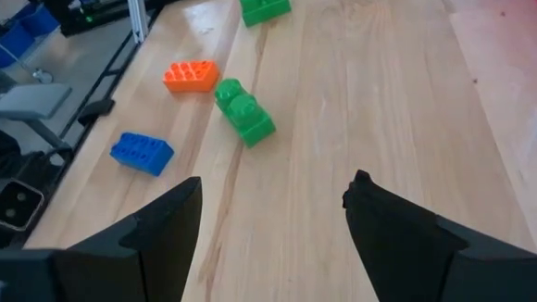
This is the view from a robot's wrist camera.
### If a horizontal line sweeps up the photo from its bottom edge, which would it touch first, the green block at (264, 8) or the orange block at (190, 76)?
the orange block

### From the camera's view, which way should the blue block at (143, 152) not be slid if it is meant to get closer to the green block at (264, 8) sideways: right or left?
left

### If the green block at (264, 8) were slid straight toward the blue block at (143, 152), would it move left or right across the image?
left

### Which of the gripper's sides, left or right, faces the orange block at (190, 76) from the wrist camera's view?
left

